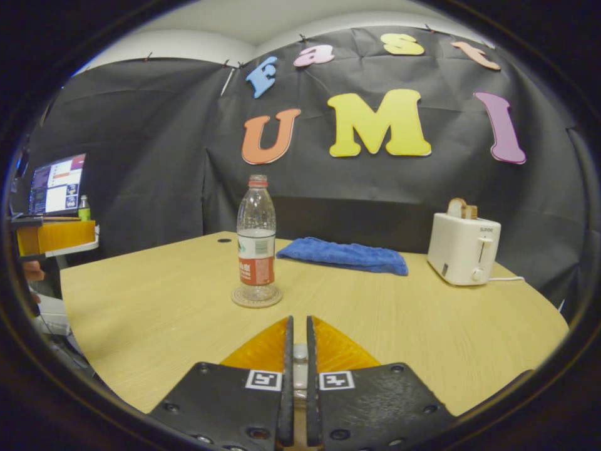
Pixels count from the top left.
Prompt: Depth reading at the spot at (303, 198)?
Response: In camera coordinates, the spot at (303, 198) has a depth of 0.750 m.

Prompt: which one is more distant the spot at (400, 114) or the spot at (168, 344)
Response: Of the pair the spot at (400, 114) and the spot at (168, 344), the one farther out is the spot at (400, 114).

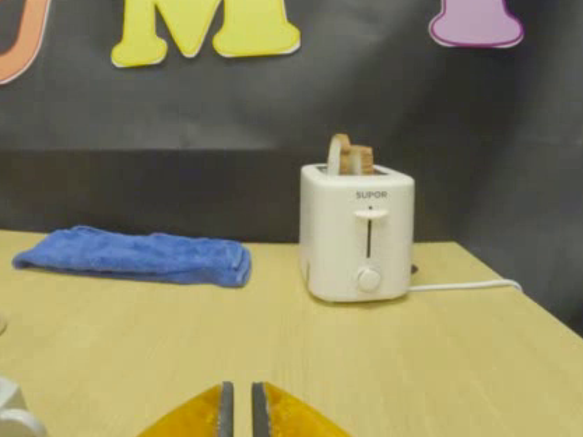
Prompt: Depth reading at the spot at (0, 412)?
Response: In camera coordinates, the spot at (0, 412) has a depth of 0.194 m.

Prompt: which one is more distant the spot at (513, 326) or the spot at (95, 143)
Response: Of the pair the spot at (513, 326) and the spot at (95, 143), the one farther out is the spot at (95, 143).

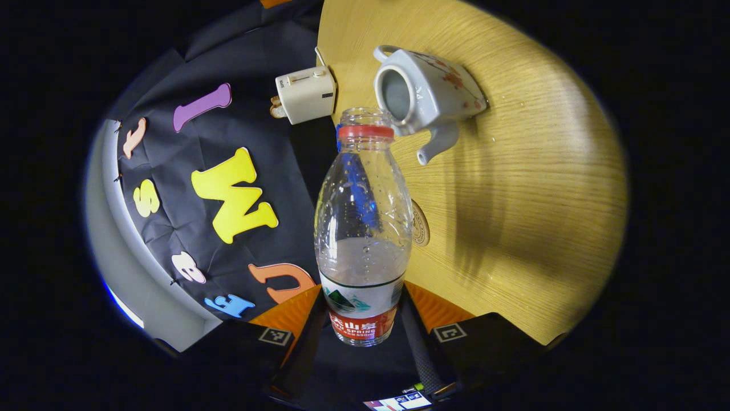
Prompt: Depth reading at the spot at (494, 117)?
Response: In camera coordinates, the spot at (494, 117) has a depth of 0.099 m.

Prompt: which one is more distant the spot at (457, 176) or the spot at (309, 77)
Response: Of the pair the spot at (457, 176) and the spot at (309, 77), the one farther out is the spot at (309, 77).

